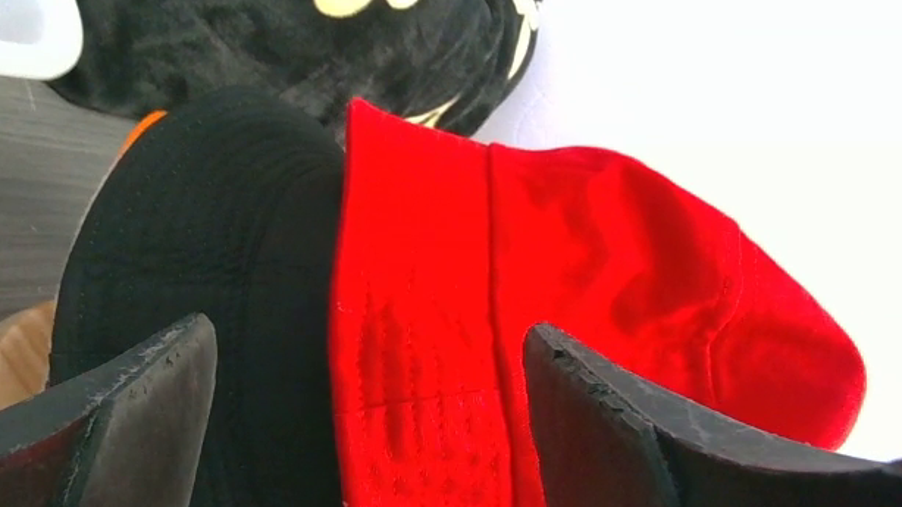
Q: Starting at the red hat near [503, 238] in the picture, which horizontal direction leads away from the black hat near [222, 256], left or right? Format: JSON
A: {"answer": "right"}
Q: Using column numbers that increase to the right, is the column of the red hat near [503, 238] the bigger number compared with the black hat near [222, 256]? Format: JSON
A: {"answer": "yes"}
